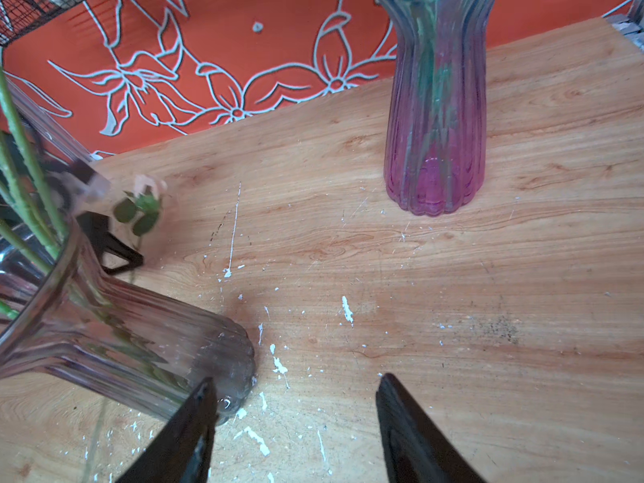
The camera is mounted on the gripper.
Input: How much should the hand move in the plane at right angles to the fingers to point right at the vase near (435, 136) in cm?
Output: Right 12.9cm, up 5.0cm
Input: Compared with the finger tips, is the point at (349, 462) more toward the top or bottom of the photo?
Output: Bottom
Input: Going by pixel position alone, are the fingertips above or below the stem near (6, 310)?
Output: Below
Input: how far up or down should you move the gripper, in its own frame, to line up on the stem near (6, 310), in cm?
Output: Down 2.5cm
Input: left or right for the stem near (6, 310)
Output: Left
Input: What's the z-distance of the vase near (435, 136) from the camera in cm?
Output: 24.9cm
